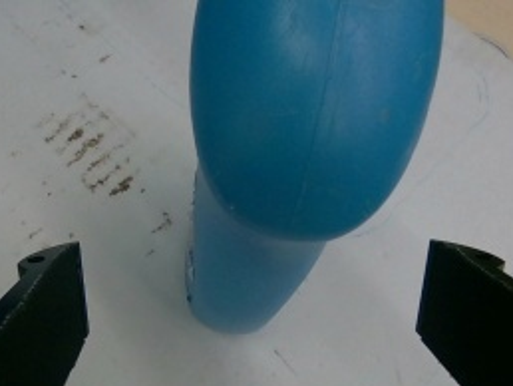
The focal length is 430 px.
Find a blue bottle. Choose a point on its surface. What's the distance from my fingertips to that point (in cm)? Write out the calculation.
Where the fingertips would meet: pixel (240, 263), depth ≈ 11.2 cm
Blue bottle: pixel (313, 72), depth ≈ 7.7 cm
Ahead = object depth − fingertip depth = 7.7 − 11.2 = -3.5 cm
Right of the fingertips ≈ 1.0 cm
Down from the fingertips ≈ -3.6 cm
Total distance = √(ahead² + right² + down²) = √((-3.5)² + 1.0² + (-3.6)²) = 5.1 cm
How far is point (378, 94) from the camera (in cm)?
7.9
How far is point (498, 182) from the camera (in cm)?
26.5
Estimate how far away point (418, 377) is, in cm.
21.8
